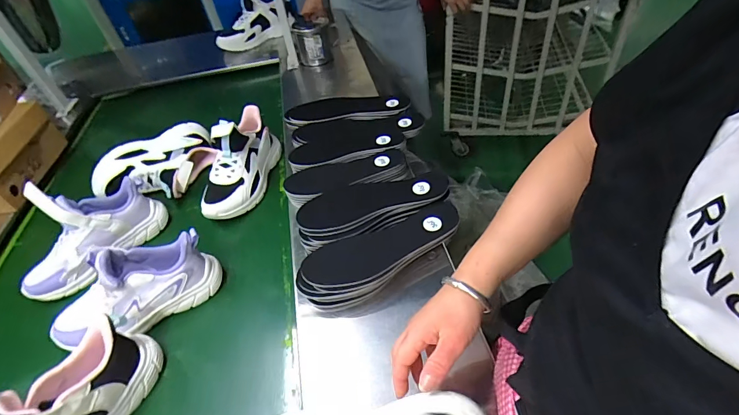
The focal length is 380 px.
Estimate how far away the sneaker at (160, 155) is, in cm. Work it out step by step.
Edges: (92, 193), (216, 149)
Real size parallel to the image plane ≈ 26.9 cm
Size in the image = √((216 − 92)² + (193 − 149)²) = 132 px
Distance from the camera = focal length × real size ÷ size in the image = 380 × 26.9 ÷ 132 = 77.4 cm
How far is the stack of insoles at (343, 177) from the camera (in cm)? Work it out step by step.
Edges: (285, 192), (406, 159)
Real size parallel to the image plane ≈ 22.7 cm
Size in the image = √((406 − 285)² + (192 − 159)²) = 125 px
Distance from the camera = focal length × real size ÷ size in the image = 380 × 22.7 ÷ 125 = 69.0 cm
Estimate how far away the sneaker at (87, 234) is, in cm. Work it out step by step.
Edges: (33, 204), (164, 204)
Real size parallel to the image plane ≈ 22.1 cm
Size in the image = 164 − 33 = 131 px
Distance from the camera = focal length × real size ÷ size in the image = 380 × 22.1 ÷ 131 = 64.1 cm
